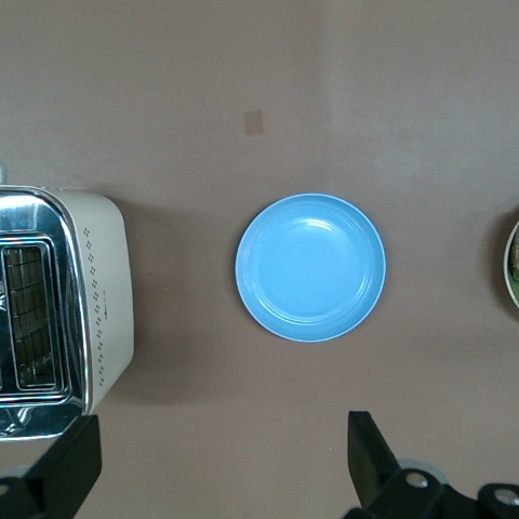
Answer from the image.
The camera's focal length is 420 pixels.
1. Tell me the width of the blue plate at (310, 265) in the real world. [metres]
Close to 0.199 m.
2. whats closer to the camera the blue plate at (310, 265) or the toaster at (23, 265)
The toaster is the nearer one.
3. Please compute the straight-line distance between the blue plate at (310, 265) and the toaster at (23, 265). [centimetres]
The distance is about 34.3 cm.
